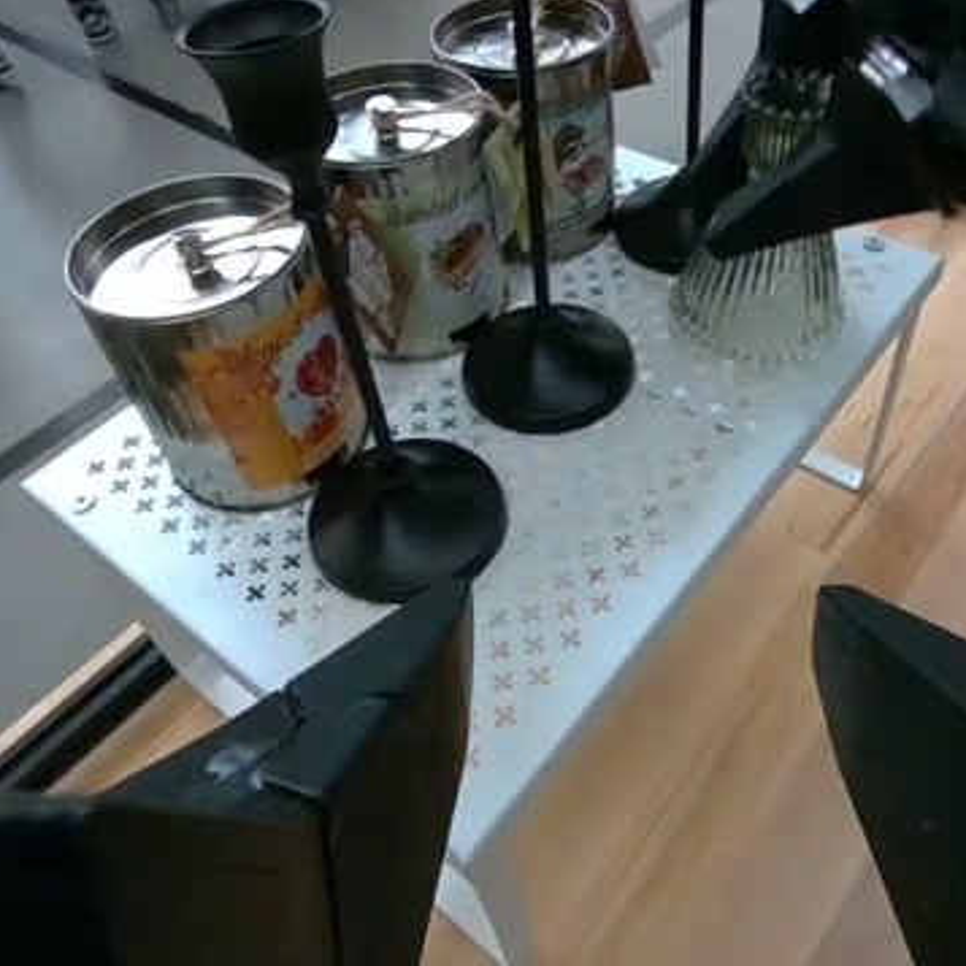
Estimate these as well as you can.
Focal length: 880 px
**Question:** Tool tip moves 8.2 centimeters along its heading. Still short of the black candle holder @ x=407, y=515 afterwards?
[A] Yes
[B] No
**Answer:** [A] Yes

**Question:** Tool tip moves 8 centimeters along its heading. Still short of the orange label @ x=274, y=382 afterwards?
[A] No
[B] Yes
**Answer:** [B] Yes

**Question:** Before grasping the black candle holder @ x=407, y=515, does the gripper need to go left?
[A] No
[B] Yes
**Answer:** [B] Yes

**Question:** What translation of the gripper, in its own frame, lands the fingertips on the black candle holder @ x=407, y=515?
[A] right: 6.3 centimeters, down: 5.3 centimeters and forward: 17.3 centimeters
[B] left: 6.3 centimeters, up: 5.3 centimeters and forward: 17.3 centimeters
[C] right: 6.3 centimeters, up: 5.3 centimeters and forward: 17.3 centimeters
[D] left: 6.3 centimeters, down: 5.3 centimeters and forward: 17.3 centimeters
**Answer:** [D] left: 6.3 centimeters, down: 5.3 centimeters and forward: 17.3 centimeters

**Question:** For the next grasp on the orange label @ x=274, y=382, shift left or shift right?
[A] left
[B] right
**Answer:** [A] left

